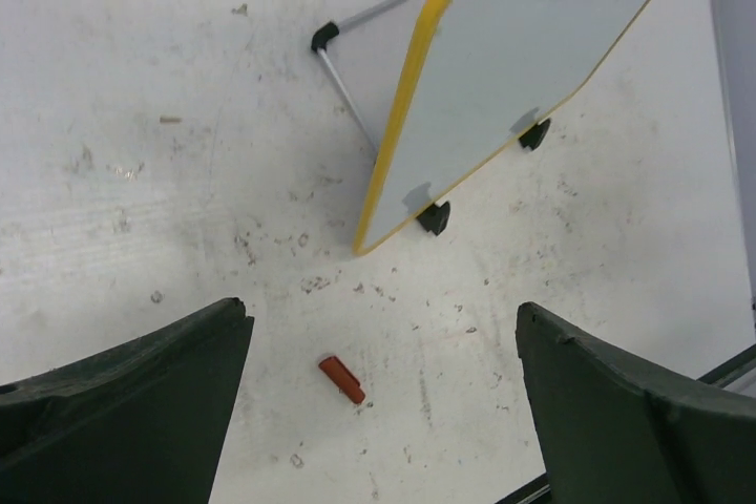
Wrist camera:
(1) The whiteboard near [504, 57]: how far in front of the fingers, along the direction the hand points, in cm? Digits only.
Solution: 13.1
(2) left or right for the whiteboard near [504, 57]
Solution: right
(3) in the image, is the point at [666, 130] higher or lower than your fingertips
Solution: higher
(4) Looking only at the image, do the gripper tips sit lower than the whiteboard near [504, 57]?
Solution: yes
